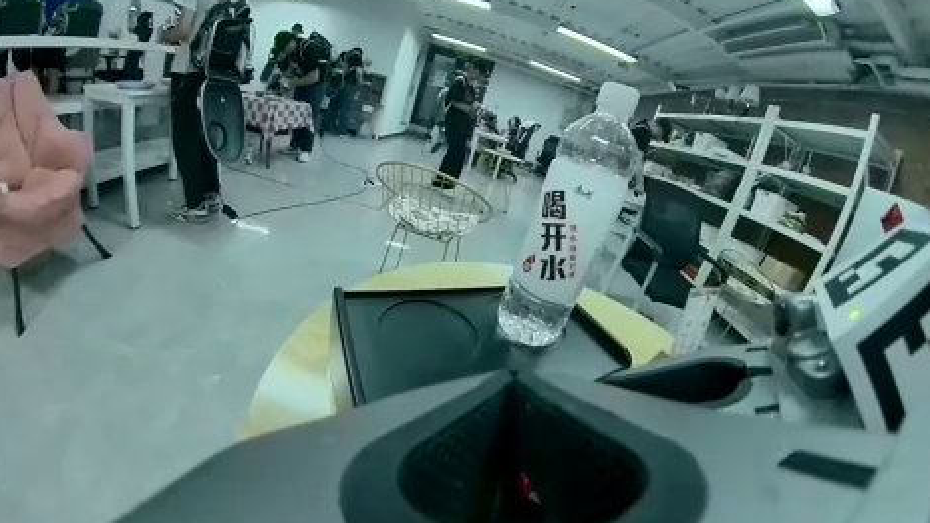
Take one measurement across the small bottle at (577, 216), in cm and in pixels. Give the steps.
True size: about 5.7 cm
Endpoints: (539, 202), (609, 229)
Apparent size = sqrt((609 - 539)^2 + (229 - 202)^2) = 75 px
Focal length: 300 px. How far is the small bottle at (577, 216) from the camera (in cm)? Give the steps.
Distance = focal length * true size / apparent size = 300 * 5.7 / 75 = 22.8 cm
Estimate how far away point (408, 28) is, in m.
4.405
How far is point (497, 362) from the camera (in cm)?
22.2
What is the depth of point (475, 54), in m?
4.830
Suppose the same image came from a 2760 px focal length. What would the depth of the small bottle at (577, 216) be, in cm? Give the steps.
Distance = focal length * true size / apparent size = 2760 * 5.7 / 75 = 209.8 cm
